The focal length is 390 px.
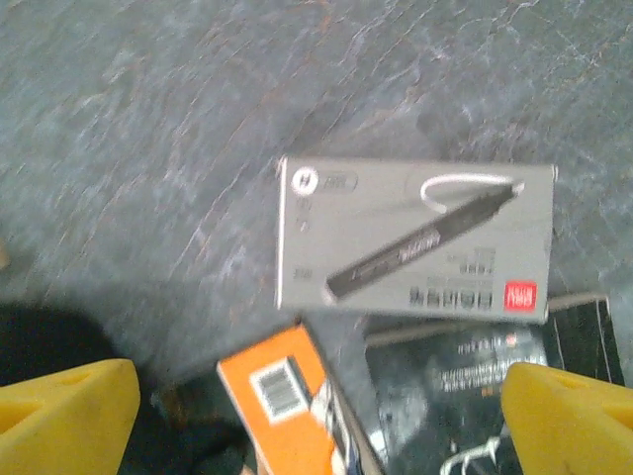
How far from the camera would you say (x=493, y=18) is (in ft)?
0.776

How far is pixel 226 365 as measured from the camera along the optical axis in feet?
0.837

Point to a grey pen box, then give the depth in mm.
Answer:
(415, 237), 210 mm

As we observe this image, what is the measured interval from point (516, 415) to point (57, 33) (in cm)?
34.0

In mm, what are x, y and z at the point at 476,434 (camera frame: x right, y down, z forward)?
(95, 122, 233)

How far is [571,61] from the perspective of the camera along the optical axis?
0.766 feet

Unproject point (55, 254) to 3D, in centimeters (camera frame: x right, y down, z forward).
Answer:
(-18.9, 1.5, 27.3)

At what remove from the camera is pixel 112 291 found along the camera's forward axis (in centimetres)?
27.0

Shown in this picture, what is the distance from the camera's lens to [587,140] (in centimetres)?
23.4

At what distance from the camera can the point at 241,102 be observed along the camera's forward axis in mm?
255

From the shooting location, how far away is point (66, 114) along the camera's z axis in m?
0.267

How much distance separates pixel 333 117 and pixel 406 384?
0.569 feet

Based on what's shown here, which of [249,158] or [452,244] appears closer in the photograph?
[452,244]

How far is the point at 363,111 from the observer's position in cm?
24.7

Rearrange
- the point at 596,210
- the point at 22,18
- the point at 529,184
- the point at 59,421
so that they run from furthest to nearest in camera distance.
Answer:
the point at 22,18 → the point at 596,210 → the point at 529,184 → the point at 59,421

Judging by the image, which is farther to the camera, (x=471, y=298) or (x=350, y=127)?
(x=350, y=127)

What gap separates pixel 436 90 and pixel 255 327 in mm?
193

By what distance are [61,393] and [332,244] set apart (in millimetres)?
156
